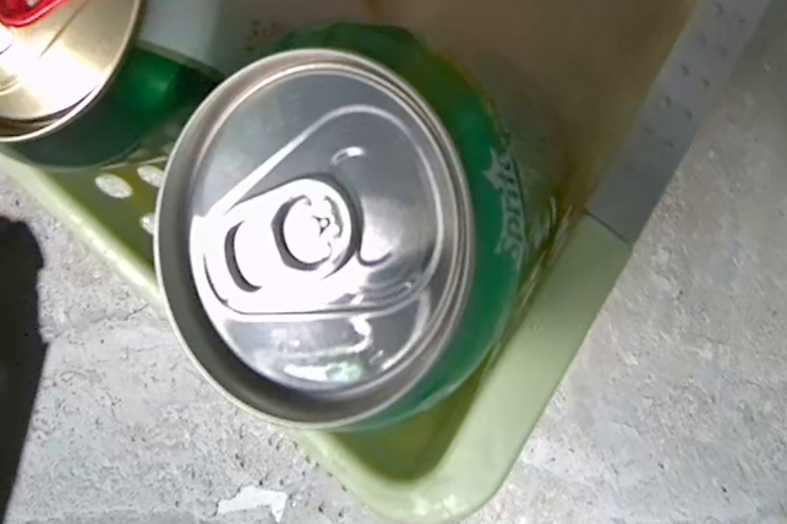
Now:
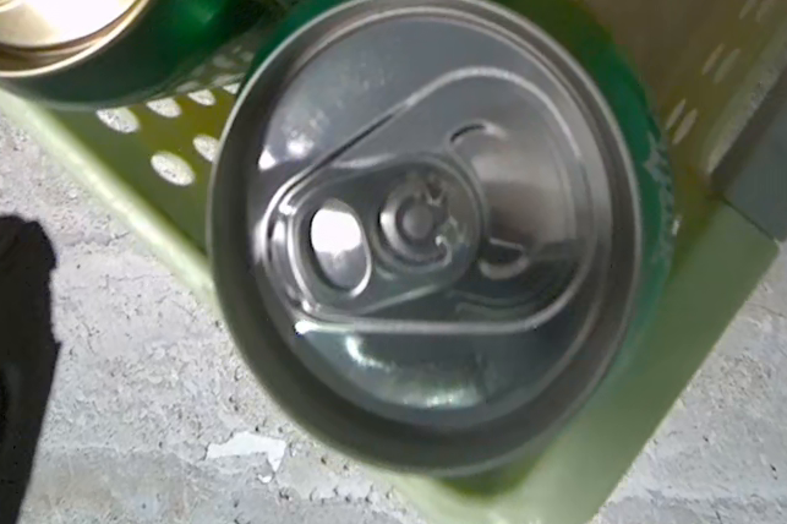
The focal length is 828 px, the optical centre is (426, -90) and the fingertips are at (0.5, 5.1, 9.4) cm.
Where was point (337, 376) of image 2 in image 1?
[255, 358]
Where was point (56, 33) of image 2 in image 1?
[45, 107]
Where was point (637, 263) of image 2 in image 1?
[472, 249]
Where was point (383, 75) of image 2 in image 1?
[282, 118]
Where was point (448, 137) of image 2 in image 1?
[331, 162]
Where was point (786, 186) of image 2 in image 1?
[632, 194]
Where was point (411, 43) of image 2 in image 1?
[303, 92]
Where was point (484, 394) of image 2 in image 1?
[366, 366]
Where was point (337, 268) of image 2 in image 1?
[252, 272]
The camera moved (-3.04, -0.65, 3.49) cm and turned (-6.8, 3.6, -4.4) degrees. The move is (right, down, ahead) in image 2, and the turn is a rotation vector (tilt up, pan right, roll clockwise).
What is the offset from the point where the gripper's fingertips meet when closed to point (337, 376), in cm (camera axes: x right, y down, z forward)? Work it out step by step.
In image 1: (255, 358)
Lens distortion: small
With the camera's turn undone = (255, 358) rotated by (6.8, -3.6, 4.4) degrees = (182, 229)
Shift in x = 182 - 337 = -155 px
Pixels from centre = 182 - 426 = -244 px
Depth = (focal length * move right - pixels from centre * move ahead) / shift = (828 * (-3.04) - (-244) * 3.49) / (-155) = (-2517.12 - (-851.56)) / (-155) = -1665.56 / (-155) = 10.7 cm
Right of the camera ~ -1.2 cm
Down from the camera ~ 5.6 cm
From the fingertips = (right, down, depth) - fingertips = (-1.2, 5.6, 10.7) - (0.5, 5.1, 9.4) = (-1.7, 0.5, 1.3) cm
Is that point where the fingertips would close? maybe
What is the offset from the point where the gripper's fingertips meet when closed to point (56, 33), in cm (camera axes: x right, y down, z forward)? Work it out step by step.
In image 1: (45, 107)
Lens distortion: small
With the camera's turn undone = (45, 107) rotated by (6.8, -3.6, 4.4) degrees = (-23, -22)
Shift in x = -23 - 56 = -79 px
Pixels from centre = -23 - 426 = -449 px
Depth = (focal length * move right - pixels from centre * move ahead) / shift = (828 * (-3.04) - (-449) * 3.49) / (-79) = (-2517.12 - (-1567.01)) / (-79) = -950.11 / (-79) = 12.0 cm
Right of the camera = (x - centre x) * depth / focal length = (56 - 426) * 12.0 / 828 = -5.4 cm
Down from the camera = (y - centre y) * depth / focal length = (33 - (-90)) * 12.0 / 828 = 1.8 cm
From the fingertips = (right, down, depth) - fingertips = (-5.4, 1.8, 12.0) - (0.5, 5.1, 9.4) = (-5.9, -3.3, 2.6) cm
Is that point where the fingertips would close? no
